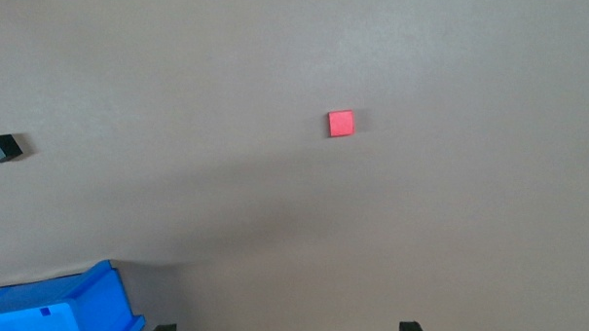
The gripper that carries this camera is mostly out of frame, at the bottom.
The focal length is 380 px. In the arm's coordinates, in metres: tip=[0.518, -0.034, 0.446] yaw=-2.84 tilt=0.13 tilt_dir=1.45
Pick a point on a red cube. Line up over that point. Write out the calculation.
Red cube: at (340, 124)
Spot straight below the gripper: (319, 164)
Offset right in the image ≈ 0.033 m
Offset up in the image ≈ 0.065 m
Image right, in the arm's axes = (cos(yaw), sin(yaw)) = (cos(-2.84), sin(-2.84)) = (-0.955, -0.297)
Image up, in the arm's axes = (-sin(yaw), cos(yaw)) = (0.297, -0.955)
Move = offset right · image right + offset up · image up = 0.033 · (-0.955, -0.297) + 0.065 · (0.297, -0.955) = (-0.012, -0.072) m
Target = tip + move = (0.518, -0.034) + (-0.012, -0.072) = (0.506, -0.106) m
Length of the move = √((-0.012)² + (-0.072)²) = 0.073 m
Lined up before the move (within 0.02 m)? 0.073 ≥ 0.02, so no
